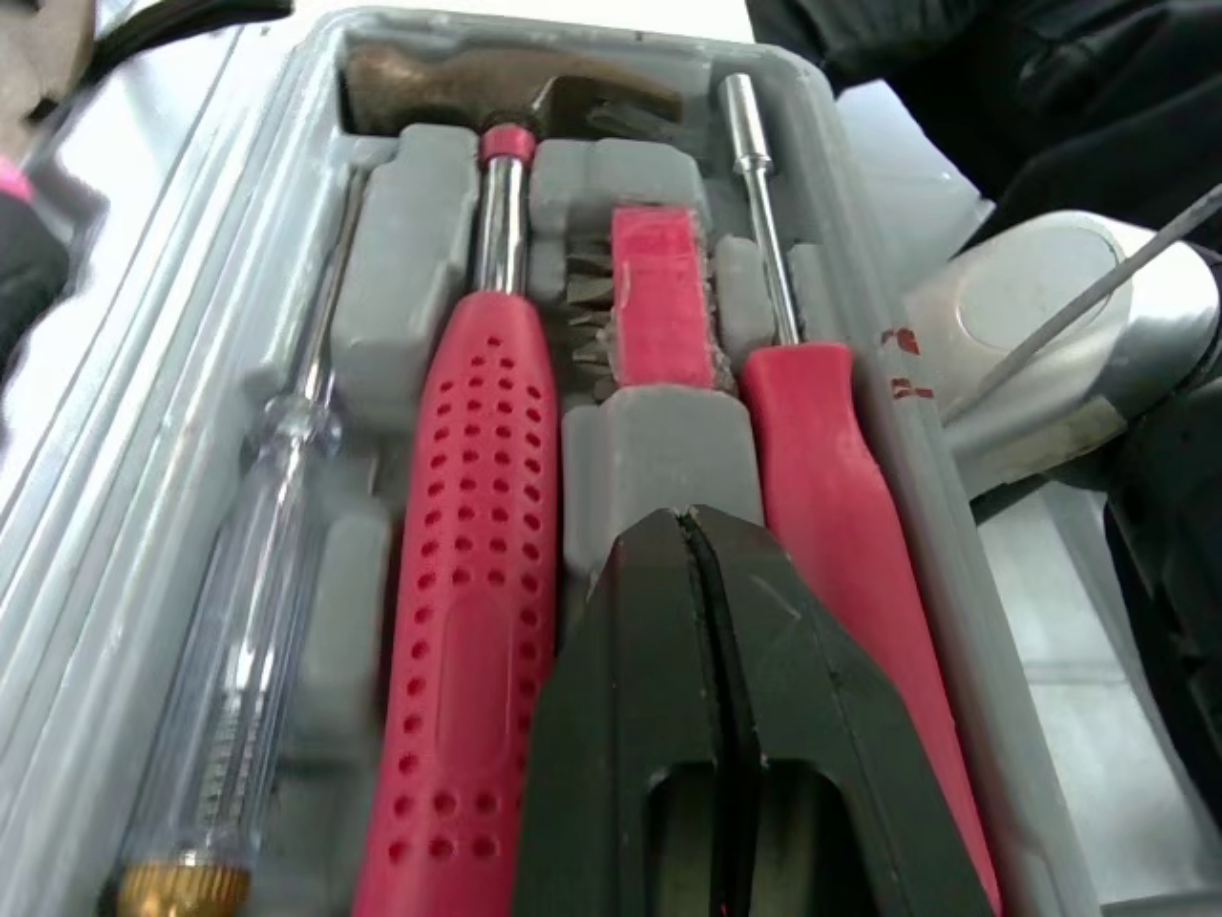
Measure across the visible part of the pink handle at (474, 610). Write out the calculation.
Physical size ≈ 2.0 cm
Endpoints: (399, 601), (553, 621)
Size in the image = √((553 - 399)² + (621 - 601)²) = 155 px
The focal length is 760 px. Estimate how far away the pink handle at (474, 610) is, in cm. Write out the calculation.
Distance = focal length × physical size / size in the image = 760 × 2.0 / 155 = 9.8 cm
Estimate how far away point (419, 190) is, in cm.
13.6
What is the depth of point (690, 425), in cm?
11.4
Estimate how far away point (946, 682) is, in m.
0.096
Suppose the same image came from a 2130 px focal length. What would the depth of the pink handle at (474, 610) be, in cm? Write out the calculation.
Distance = focal length × physical size / size in the image = 2130 × 2.0 / 155 = 27.5 cm
